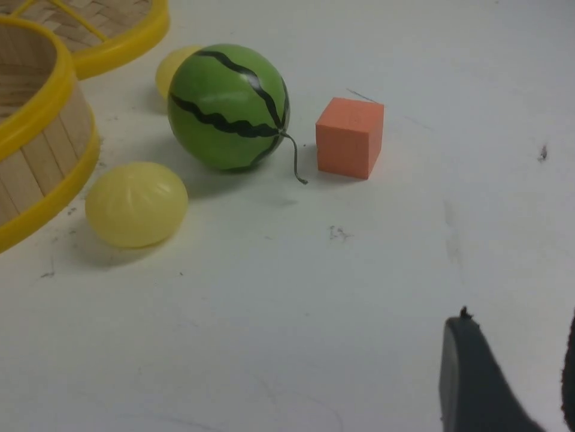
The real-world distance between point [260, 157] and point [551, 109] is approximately 21 centimetres.
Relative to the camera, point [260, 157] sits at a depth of 35 centimetres.
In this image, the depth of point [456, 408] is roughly 8 centimetres.
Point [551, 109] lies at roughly 38 centimetres from the camera.
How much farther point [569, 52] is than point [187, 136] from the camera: 10 centimetres.
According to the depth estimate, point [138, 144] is 40 centimetres from the camera.
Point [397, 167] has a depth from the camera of 35 centimetres.
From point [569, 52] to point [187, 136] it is 31 centimetres.
